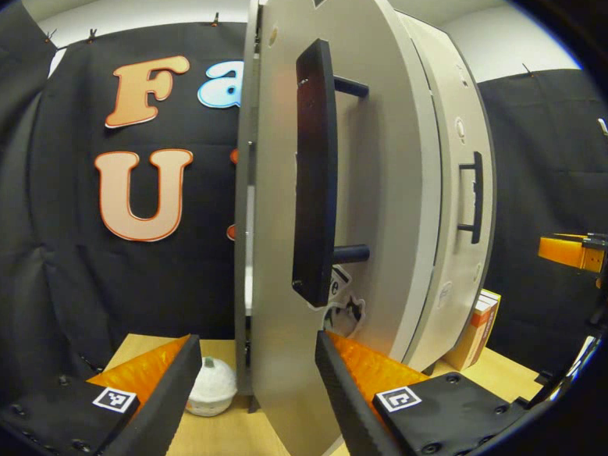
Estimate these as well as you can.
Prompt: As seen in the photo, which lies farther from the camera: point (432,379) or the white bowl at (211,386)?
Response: white bowl at (211,386)

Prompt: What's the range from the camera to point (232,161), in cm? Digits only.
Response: 72.3

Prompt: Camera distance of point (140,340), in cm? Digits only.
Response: 67.8

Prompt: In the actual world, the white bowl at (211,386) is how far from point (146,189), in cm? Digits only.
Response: 65.9

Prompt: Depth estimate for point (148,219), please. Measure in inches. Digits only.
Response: 26.1

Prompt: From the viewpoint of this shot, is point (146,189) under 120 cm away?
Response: yes

